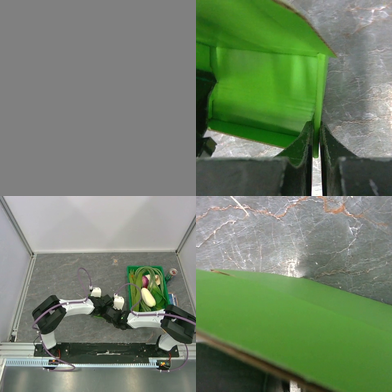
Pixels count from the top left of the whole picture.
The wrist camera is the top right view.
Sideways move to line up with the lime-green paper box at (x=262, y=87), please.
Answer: left by 5.0 cm
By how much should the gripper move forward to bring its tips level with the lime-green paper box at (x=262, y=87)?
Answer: 3.5 cm
